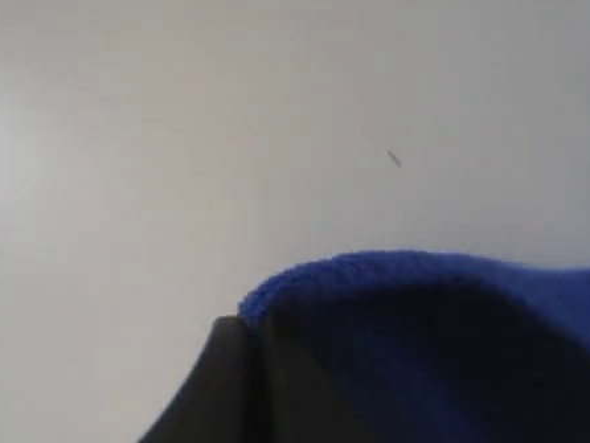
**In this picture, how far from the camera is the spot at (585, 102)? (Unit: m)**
approximately 0.224 m

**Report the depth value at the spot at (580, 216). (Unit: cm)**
approximately 21.5 cm

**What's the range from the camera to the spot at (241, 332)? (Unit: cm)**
approximately 10.9 cm

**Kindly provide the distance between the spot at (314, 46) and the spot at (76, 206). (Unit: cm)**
approximately 11.0 cm

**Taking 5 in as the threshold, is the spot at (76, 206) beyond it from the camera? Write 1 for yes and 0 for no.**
1

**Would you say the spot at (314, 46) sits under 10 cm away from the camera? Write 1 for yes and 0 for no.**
0

